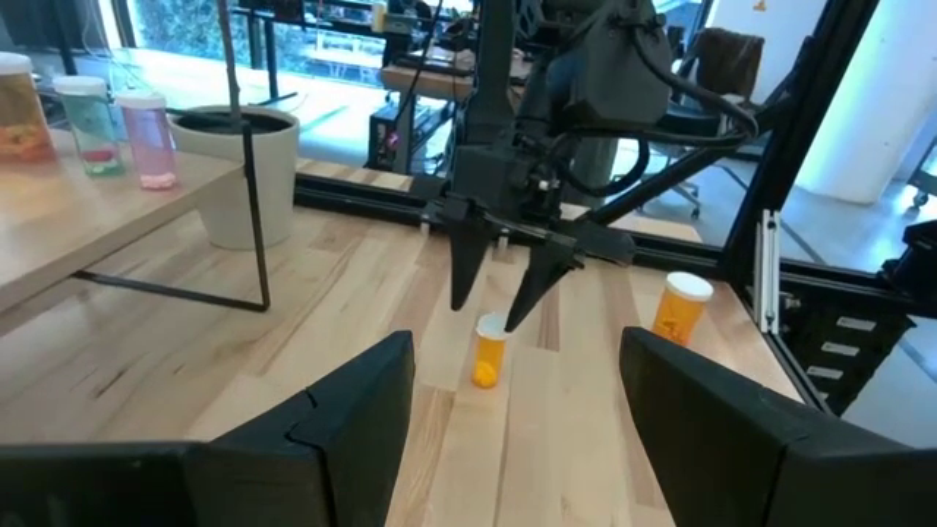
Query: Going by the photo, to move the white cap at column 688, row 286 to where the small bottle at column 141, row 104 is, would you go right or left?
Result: left
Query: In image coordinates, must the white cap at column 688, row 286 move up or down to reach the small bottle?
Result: up
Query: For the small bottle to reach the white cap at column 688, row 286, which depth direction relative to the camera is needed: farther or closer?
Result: farther
